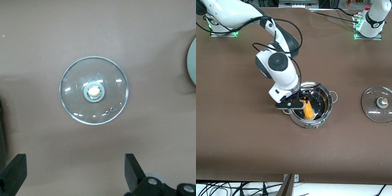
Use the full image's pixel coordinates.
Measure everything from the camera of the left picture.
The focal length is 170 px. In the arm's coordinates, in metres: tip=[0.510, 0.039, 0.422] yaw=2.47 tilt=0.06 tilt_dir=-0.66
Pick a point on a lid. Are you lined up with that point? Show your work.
Lid: at (94, 90)
Going straight down, the gripper lands at: (90, 102)
Offset right in the picture ≈ 0.013 m
Offset up in the picture ≈ 0.043 m
Picture right, in the arm's axes = (cos(yaw), sin(yaw)) = (cos(2.47), sin(2.47)) = (-0.783, 0.622)
Picture up, in the arm's axes = (-sin(yaw), cos(yaw)) = (-0.622, -0.783)
Move = offset right × picture right + offset up × picture up = 0.013 × (-0.783, 0.622) + 0.043 × (-0.622, -0.783) = (-0.037, -0.026) m
Goal = tip + move = (0.510, 0.039) + (-0.037, -0.026) = (0.473, 0.013) m
Distance to move = √((-0.037)² + (-0.026)²) = 0.045 m
Lined up (within 0.02 m)? 0.045 ≥ 0.02, so no
